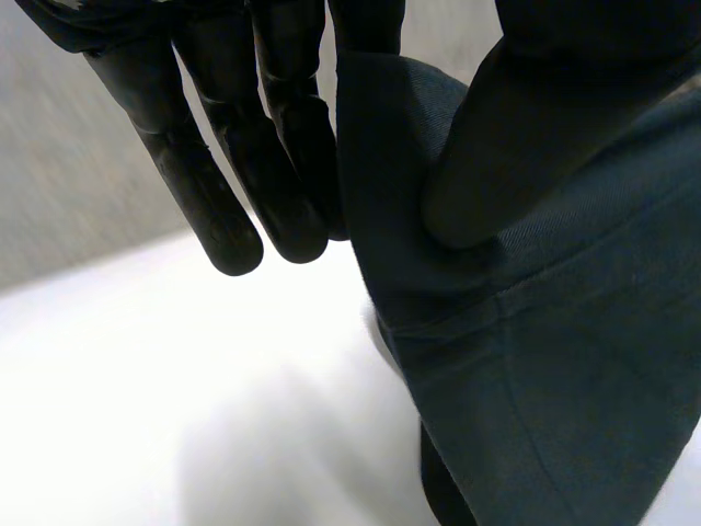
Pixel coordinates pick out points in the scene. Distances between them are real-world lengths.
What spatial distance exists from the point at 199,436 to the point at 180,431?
0.073ft

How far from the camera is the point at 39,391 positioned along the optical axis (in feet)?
1.49

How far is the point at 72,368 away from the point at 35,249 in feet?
0.82

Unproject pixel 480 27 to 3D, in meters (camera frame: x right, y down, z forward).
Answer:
(0.238, -0.442, 0.790)

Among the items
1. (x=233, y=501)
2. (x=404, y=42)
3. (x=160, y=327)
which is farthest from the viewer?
(x=404, y=42)

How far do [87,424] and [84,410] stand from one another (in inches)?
0.80

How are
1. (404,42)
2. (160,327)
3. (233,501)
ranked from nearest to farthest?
(233,501)
(160,327)
(404,42)

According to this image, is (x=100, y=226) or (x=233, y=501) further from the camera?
(x=100, y=226)

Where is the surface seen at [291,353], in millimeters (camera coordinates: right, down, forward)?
(-67, 97, 482)

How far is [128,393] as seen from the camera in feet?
1.46

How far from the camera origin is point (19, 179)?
585 mm

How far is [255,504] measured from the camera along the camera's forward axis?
1.154ft

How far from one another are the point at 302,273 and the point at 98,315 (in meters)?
0.27

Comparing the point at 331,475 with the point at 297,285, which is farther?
the point at 297,285

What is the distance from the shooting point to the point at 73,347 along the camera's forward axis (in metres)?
0.50

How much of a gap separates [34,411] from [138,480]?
154 millimetres

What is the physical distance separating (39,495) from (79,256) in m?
0.38

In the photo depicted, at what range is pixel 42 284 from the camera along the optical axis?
2.023 feet

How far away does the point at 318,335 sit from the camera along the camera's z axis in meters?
0.50

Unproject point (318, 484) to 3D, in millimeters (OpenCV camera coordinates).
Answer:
(-28, 184, 360)

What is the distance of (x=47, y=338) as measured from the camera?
51.8 centimetres

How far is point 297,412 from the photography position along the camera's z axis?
418mm

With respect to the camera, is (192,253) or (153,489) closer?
(153,489)
